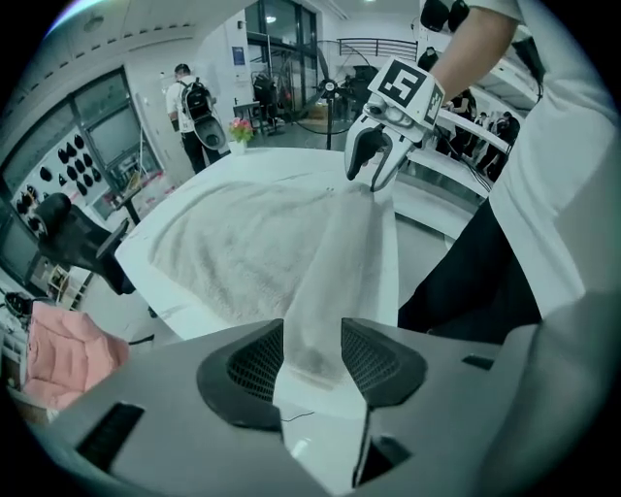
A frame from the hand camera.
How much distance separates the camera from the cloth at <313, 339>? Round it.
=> 14 centimetres.
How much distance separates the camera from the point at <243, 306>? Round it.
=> 17 centimetres.
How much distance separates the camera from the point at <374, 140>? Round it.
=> 21 centimetres.
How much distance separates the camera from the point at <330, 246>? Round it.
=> 22 centimetres.
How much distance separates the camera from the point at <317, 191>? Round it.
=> 33 centimetres.
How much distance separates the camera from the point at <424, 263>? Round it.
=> 103 centimetres.
